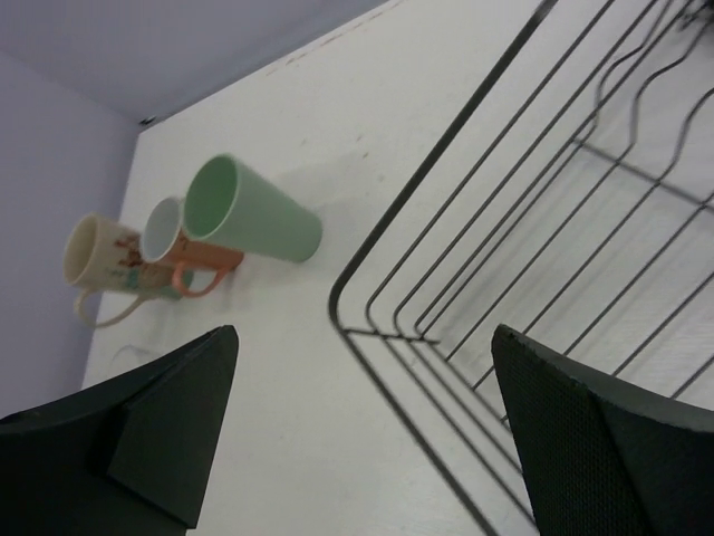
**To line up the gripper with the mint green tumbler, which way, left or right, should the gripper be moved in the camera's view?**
Left.

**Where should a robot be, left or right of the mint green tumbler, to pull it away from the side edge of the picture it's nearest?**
Right.

